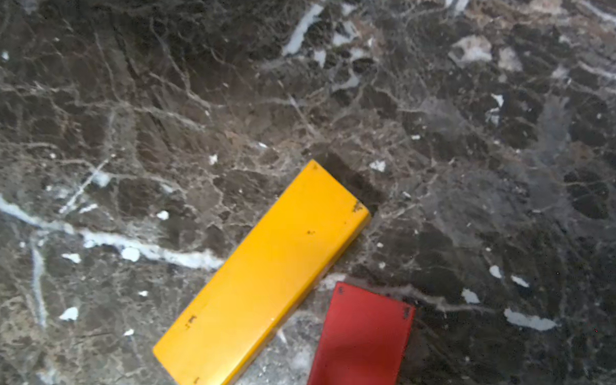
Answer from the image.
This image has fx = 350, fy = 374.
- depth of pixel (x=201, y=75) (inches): 6.6
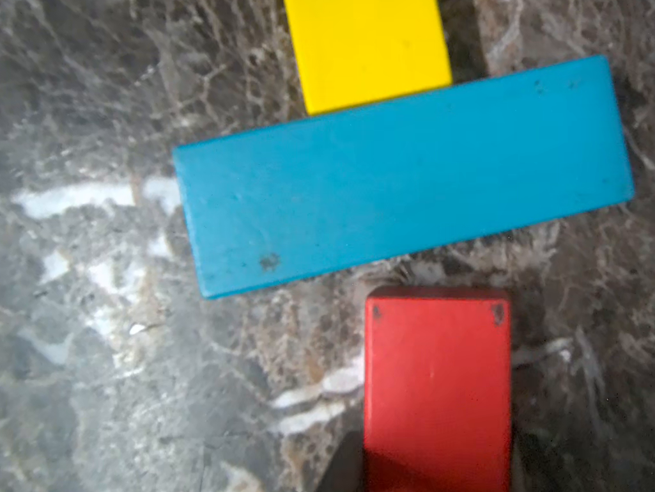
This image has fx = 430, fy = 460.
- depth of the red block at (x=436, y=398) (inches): 3.3
